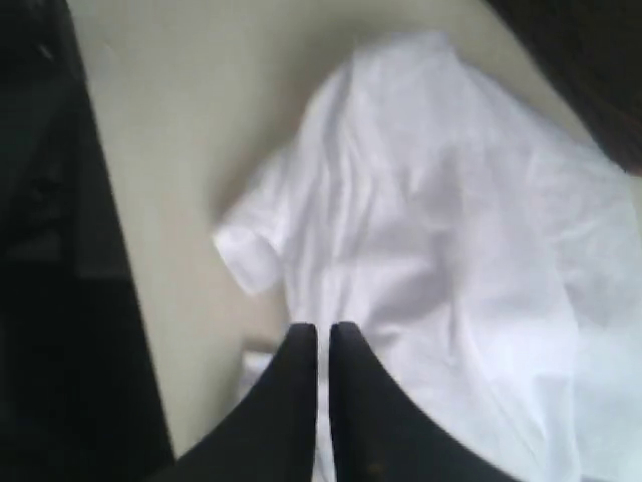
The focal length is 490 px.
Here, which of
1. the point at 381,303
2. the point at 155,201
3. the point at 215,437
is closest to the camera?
the point at 215,437

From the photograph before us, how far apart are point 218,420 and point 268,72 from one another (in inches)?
10.46

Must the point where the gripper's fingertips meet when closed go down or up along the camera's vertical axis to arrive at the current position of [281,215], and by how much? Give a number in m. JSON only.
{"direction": "up", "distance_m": 0.040}

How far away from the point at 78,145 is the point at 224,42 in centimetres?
16.8

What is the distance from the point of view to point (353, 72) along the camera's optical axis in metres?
0.330

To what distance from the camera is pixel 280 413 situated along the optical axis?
7.8 cm

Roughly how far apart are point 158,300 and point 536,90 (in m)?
0.317

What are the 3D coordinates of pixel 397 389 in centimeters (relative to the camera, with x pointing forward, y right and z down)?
(8.7, 1.4, 2.9)

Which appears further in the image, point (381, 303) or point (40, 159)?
point (40, 159)

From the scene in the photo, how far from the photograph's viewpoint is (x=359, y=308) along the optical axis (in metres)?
0.301

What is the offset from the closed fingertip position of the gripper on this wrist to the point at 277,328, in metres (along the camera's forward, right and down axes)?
(0.213, -0.030, 0.036)

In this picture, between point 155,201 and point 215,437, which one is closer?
point 215,437

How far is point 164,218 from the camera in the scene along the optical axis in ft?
1.240

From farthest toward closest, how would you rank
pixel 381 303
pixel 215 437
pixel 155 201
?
pixel 155 201 > pixel 381 303 > pixel 215 437

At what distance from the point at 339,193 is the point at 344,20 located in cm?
17.9

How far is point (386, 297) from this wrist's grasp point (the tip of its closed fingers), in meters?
0.180

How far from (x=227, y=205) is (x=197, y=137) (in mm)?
68

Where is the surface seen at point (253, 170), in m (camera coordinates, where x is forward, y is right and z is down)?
(0.378, -0.050, -0.042)

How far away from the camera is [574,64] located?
1.162 feet

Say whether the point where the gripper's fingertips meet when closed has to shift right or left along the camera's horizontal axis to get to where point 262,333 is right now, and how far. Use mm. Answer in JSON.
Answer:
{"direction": "left", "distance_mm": 40}

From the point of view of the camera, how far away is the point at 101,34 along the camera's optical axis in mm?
468

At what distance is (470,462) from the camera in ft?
0.213

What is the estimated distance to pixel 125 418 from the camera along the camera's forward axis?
0.354 meters

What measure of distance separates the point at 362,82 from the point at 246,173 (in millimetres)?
112

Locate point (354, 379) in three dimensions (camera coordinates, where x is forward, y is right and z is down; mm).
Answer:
(89, 6, 28)

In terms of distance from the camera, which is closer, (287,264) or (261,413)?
(261,413)

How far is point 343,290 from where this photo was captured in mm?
311
